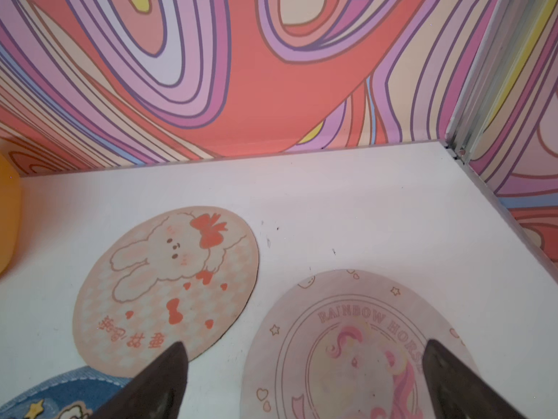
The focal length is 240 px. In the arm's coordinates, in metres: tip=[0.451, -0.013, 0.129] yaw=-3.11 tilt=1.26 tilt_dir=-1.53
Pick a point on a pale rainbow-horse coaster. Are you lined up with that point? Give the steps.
Pale rainbow-horse coaster: pixel (350, 348)
Spot straight below the gripper: (313, 412)
Gap right in the image ≈ 0.030 m
Gap up in the image ≈ 0.040 m
Image right, in the arm's axes = (cos(yaw), sin(yaw)) = (cos(-3.11), sin(-3.11)) = (-1.000, -0.032)
Image up, in the arm's axes = (-sin(yaw), cos(yaw)) = (0.032, -1.000)
Move = gap right × image right + gap up × image up = 0.030 × (-1.000, -0.032) + 0.040 × (0.032, -1.000) = (-0.029, -0.041) m
Target = tip + move = (0.451, -0.013) + (-0.029, -0.041) = (0.422, -0.054) m
Length of the move = √((-0.029)² + (-0.041)²) = 0.050 m
Lined up (within 0.02 m)? 0.050 ≥ 0.02, so no
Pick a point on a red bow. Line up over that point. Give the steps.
Red bow: pixel (175, 312)
Spot straight below the gripper: (313, 412)
Gap right in the image ≈ -0.126 m
Gap up in the image ≈ 0.068 m
Image right, in the arm's axes = (cos(yaw), sin(yaw)) = (cos(-3.11), sin(-3.11)) = (-1.000, -0.032)
Image up, in the arm's axes = (-sin(yaw), cos(yaw)) = (0.032, -1.000)
Move = gap right × image right + gap up × image up = -0.126 × (-1.000, -0.032) + 0.068 × (0.032, -1.000) = (0.128, -0.064) m
Target = tip + move = (0.451, -0.013) + (0.128, -0.064) = (0.579, -0.077) m
Length of the move = √(0.128² + (-0.064)²) = 0.143 m
Already lined up (within 0.02 m)? 0.143 ≥ 0.02, so no
